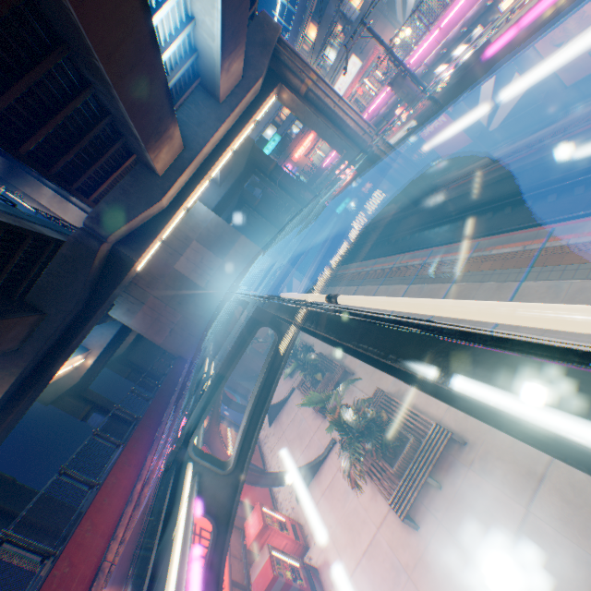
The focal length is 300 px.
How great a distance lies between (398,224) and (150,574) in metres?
25.4

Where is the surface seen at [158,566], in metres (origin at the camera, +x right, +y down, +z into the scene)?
(-1.37, 2.71, 2.96)

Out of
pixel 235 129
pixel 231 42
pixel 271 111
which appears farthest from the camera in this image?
pixel 271 111

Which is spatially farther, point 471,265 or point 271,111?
point 271,111

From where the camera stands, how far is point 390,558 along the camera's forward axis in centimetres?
792

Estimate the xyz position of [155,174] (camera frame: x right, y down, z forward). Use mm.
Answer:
(-7549, -6553, 15945)

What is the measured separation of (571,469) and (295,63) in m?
22.5

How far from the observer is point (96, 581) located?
20.2 feet

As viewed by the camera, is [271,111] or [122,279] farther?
[271,111]

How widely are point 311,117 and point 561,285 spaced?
17633 millimetres

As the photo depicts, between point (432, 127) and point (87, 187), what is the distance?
19194mm

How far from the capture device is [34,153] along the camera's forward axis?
1050cm

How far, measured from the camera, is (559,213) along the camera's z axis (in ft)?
39.4

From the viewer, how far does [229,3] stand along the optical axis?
11.3 meters

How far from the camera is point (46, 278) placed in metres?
14.8

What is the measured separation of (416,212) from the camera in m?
22.1

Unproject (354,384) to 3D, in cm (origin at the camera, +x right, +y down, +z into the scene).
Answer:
(283, 430, 1427)

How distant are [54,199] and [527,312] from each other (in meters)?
36.5

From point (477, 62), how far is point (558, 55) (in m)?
13.5

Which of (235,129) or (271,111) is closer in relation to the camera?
(235,129)

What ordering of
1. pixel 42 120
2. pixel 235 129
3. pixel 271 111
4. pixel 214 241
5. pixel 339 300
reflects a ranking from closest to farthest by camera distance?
1. pixel 339 300
2. pixel 42 120
3. pixel 235 129
4. pixel 214 241
5. pixel 271 111

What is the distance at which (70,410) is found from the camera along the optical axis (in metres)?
27.7

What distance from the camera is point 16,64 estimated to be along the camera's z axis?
26.1 feet
